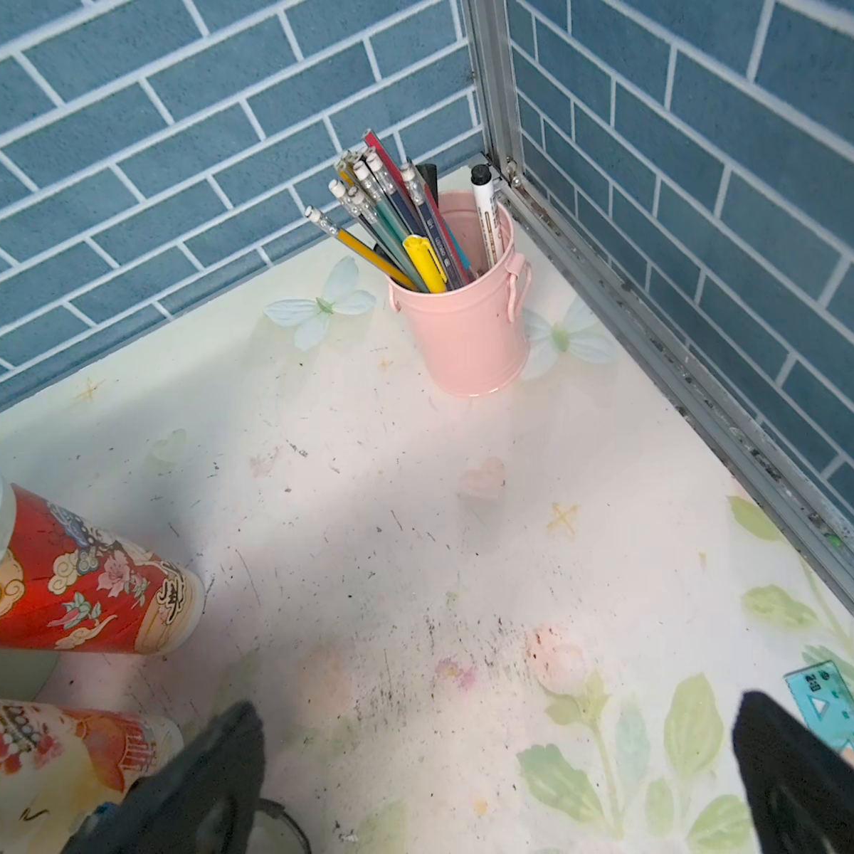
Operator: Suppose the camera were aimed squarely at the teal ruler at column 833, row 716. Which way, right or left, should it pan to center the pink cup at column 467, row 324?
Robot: Left
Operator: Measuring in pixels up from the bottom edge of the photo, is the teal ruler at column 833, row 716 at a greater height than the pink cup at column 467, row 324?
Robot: No
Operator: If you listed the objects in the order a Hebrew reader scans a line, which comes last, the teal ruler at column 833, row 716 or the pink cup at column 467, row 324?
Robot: The pink cup
